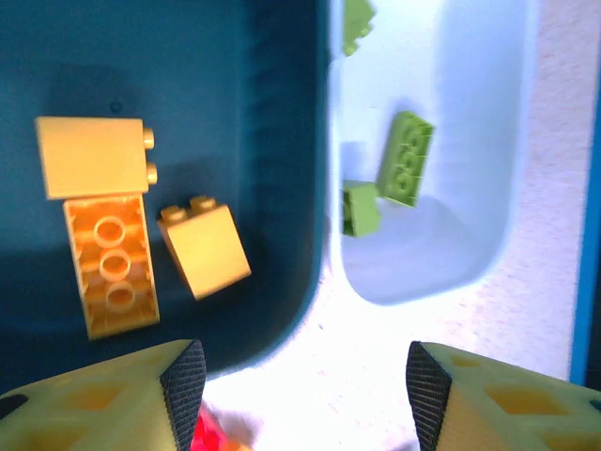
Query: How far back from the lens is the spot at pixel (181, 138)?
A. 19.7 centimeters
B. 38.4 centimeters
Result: A
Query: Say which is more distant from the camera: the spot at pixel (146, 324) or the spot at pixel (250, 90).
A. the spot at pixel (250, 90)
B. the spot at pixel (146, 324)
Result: A
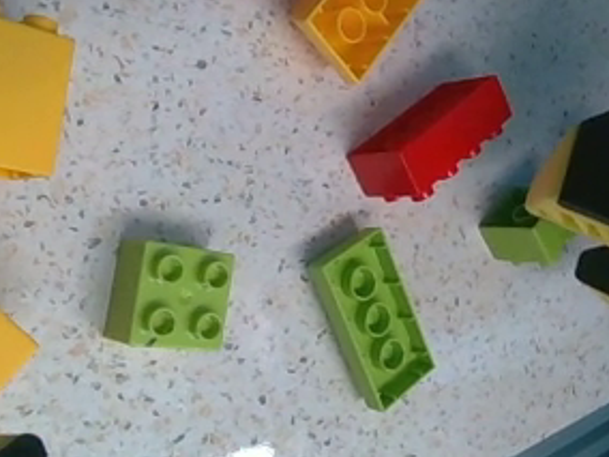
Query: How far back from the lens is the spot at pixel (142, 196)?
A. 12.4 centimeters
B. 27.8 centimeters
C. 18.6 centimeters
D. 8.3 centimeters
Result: B
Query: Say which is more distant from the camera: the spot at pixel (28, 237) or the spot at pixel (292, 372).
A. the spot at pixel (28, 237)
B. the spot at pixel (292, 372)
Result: B
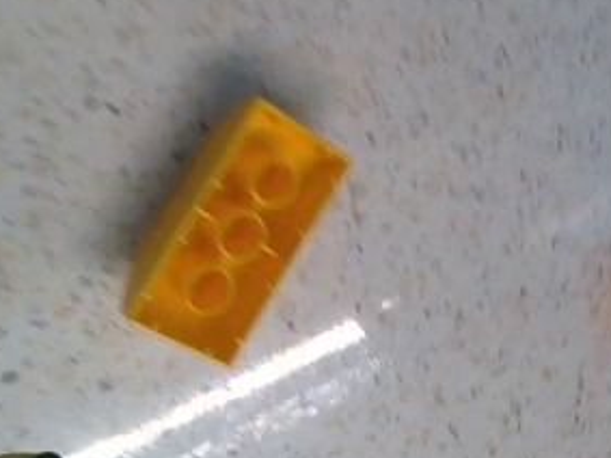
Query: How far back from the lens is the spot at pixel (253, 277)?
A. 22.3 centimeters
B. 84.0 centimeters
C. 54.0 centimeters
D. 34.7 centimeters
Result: A
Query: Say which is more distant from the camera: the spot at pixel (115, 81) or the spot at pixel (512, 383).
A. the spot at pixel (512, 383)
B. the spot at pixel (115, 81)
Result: A
